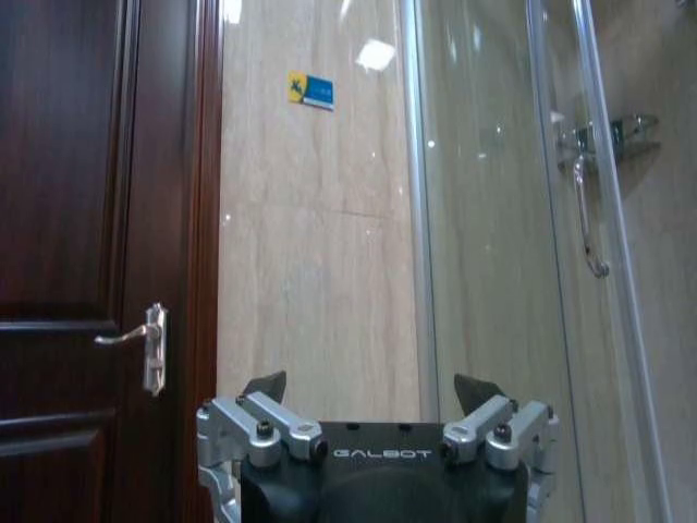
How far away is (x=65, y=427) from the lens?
2.201ft

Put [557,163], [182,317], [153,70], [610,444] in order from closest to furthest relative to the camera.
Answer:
[610,444], [557,163], [182,317], [153,70]

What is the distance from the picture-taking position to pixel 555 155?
24.49 inches

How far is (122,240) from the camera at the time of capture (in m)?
0.756

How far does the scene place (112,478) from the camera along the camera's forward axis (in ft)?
2.255

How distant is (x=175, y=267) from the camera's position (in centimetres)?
78.4

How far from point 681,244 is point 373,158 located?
38.70 inches

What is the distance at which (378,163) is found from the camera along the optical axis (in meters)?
0.929

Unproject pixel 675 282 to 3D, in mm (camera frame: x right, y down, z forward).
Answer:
(997, 44, 1084)

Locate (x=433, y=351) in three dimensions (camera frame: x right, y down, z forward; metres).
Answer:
(0.199, 0.159, 0.864)

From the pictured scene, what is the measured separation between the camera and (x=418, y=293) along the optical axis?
900 mm

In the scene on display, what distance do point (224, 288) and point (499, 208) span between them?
0.583 metres

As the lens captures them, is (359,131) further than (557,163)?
Yes

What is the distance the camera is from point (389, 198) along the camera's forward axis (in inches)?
36.37

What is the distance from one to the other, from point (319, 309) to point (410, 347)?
0.243 meters

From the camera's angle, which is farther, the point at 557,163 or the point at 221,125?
the point at 221,125

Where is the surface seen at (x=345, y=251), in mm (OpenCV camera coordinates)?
(-16, -24, 851)

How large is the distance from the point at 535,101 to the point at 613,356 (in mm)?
366

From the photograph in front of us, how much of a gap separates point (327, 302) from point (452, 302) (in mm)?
297

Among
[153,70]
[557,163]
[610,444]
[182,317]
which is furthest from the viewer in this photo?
[153,70]

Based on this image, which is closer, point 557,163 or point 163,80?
point 557,163

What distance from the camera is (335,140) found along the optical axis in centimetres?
89.0

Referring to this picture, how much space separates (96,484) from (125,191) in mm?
448
